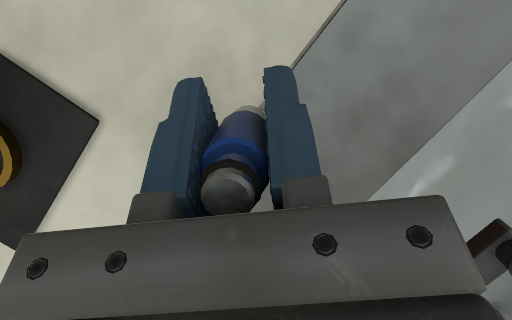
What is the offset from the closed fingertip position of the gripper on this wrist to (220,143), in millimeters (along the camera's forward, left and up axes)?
(-37, 4, -16)

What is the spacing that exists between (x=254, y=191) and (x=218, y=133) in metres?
0.030

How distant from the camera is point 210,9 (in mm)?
162

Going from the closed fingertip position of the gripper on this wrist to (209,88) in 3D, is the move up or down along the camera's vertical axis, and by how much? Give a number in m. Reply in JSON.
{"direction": "up", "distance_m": 0.019}

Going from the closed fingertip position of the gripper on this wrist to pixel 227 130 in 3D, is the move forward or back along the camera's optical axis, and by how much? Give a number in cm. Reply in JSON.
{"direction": "back", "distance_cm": 2.9}

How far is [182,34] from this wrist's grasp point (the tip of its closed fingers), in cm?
6.7

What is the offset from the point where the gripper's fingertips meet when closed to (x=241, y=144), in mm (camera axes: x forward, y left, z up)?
(-38, -2, -16)

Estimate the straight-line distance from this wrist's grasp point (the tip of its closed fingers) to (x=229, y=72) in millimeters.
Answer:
52

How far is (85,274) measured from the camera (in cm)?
6.6

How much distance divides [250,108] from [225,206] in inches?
2.72

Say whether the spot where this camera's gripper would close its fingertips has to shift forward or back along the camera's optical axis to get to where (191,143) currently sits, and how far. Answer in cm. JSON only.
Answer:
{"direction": "back", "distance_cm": 3.4}

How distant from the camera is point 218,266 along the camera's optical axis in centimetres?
6.3

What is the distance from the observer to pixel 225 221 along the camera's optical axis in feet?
0.226

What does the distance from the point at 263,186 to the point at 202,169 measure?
0.019 m

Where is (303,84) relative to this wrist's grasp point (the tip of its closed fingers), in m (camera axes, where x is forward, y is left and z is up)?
(0.161, -0.049, 0.049)

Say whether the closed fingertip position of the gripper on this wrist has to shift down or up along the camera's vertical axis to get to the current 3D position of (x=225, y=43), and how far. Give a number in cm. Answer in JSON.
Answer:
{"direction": "up", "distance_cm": 4.1}

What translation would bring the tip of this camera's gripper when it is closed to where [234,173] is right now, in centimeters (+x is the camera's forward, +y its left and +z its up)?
(-5.0, 0.0, -2.4)

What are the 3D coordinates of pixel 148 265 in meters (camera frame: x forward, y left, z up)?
(0.065, 0.022, -0.022)

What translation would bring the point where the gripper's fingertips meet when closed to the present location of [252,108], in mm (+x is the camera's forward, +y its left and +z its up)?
(12, -4, 3)

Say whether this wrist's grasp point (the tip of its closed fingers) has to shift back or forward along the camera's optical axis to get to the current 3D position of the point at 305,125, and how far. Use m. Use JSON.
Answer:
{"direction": "back", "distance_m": 0.038}
